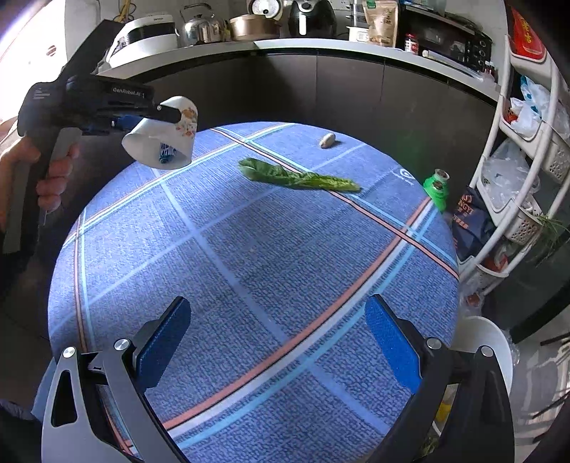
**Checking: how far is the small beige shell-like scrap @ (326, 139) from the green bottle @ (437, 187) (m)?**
0.573

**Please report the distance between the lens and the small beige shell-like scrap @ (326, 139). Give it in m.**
0.333

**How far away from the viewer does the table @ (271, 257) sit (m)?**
0.197

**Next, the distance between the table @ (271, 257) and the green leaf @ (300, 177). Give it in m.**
0.122

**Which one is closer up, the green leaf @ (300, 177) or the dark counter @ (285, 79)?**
green leaf

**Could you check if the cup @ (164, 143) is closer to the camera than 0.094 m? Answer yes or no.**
No

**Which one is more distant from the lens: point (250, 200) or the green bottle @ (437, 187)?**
green bottle @ (437, 187)

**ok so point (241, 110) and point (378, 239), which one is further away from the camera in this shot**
point (241, 110)

